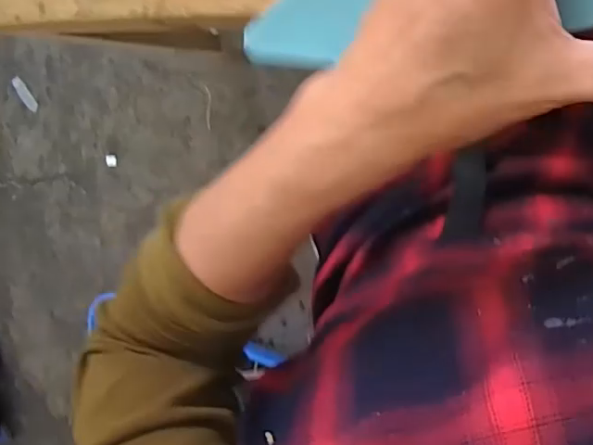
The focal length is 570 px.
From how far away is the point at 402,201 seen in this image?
0.437 meters

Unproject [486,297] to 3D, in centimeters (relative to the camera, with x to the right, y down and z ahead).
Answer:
(7.7, 3.3, 22.8)

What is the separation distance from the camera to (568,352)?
0.188m

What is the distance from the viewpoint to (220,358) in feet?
0.932

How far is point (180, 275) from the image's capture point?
10.44 inches

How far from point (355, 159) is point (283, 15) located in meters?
0.126

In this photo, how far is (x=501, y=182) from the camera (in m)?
0.413

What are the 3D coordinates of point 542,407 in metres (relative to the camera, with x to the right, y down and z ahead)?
(0.079, 0.068, 0.178)

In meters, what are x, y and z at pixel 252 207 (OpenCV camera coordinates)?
(-0.017, -0.006, 0.227)

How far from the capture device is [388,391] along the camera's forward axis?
209 millimetres

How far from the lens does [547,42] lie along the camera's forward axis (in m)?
0.167

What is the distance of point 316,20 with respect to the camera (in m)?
0.277

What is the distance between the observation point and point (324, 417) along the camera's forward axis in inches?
8.68
